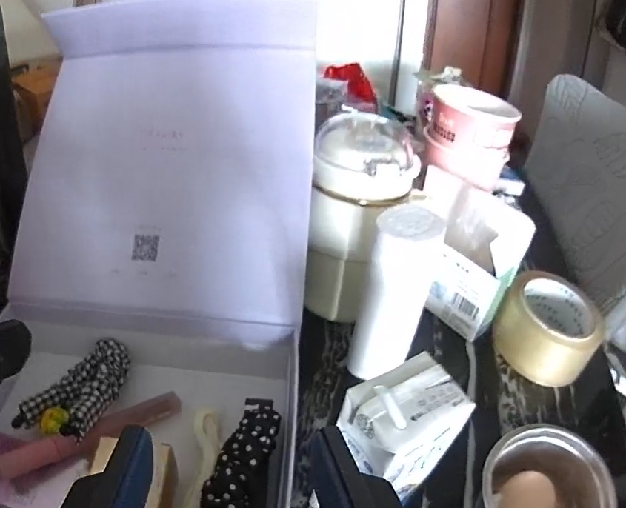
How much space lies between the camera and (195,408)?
299mm

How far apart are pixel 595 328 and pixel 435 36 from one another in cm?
355.3

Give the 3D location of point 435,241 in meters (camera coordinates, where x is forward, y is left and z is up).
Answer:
(0.279, -0.077, 0.009)

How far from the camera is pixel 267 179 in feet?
1.051

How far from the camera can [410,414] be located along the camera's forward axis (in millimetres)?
179

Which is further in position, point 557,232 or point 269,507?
point 557,232

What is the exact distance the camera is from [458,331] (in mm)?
396

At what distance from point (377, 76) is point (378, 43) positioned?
0.070 meters

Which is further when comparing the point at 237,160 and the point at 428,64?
the point at 428,64

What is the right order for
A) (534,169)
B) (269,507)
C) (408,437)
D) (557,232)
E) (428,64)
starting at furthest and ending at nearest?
1. (428,64)
2. (534,169)
3. (557,232)
4. (269,507)
5. (408,437)

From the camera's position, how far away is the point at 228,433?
0.285 m

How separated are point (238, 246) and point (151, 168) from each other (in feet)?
0.295

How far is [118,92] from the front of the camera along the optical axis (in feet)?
1.096

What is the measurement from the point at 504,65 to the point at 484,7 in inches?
20.00

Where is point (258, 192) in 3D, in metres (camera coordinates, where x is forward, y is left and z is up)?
(0.317, 0.038, 0.043)

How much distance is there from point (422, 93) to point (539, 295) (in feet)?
1.275

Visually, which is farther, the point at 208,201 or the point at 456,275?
the point at 456,275

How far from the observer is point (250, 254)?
0.308 m

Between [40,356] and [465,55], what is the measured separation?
3.787 m

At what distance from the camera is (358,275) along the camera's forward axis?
1.134 feet

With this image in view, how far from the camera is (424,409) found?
18.1 centimetres

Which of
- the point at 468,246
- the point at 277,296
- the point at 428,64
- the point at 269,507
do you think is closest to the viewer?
the point at 269,507

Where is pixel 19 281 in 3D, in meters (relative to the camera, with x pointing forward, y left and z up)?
(0.293, 0.220, -0.015)
